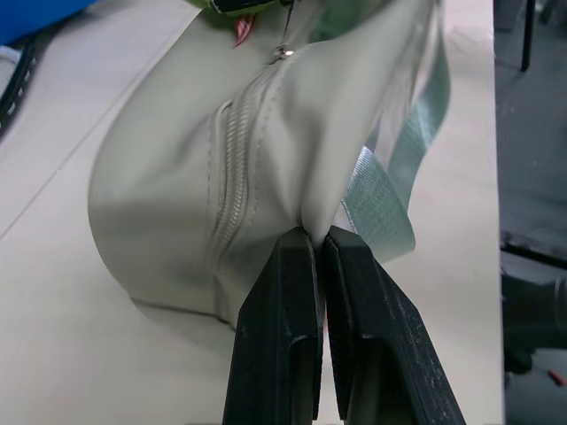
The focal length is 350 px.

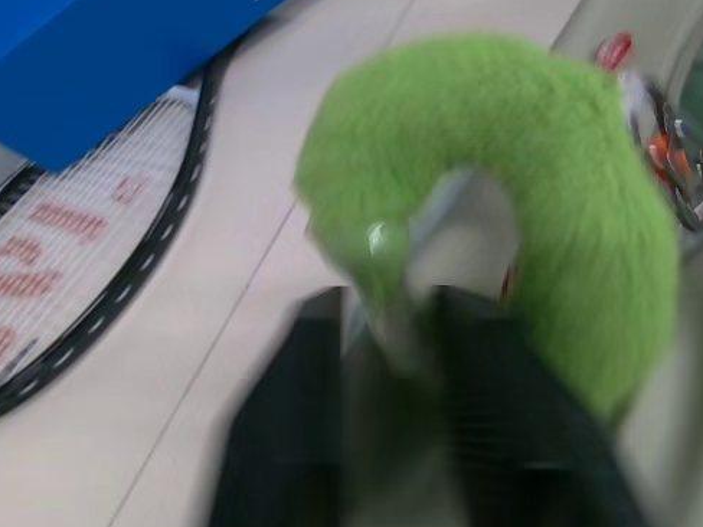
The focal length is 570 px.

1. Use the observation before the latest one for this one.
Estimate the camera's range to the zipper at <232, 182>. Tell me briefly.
I'd estimate 0.103 metres.
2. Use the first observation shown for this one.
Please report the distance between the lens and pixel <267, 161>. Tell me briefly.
Estimated at 0.095 metres.
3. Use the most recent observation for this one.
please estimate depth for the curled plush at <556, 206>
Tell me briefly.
0.077 metres or so.
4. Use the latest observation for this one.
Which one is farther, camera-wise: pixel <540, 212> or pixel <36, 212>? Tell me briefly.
That's pixel <36, 212>.
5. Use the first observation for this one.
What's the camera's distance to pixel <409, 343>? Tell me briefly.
It's about 0.060 metres away.
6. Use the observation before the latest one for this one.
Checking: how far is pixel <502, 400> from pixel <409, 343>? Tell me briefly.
It comes to 0.180 metres.
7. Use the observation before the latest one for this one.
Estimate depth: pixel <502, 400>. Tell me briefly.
Maybe 0.189 metres.
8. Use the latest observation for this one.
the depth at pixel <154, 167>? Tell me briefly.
That's 0.449 metres.
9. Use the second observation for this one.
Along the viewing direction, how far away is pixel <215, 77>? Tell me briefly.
Looks like 0.489 metres.
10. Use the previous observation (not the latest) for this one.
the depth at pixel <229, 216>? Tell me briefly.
Close to 0.103 metres.
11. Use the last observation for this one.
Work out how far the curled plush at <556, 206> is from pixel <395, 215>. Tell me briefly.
Straight line: 0.023 metres.
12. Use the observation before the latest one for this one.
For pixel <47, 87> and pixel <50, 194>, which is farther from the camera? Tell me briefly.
That's pixel <47, 87>.
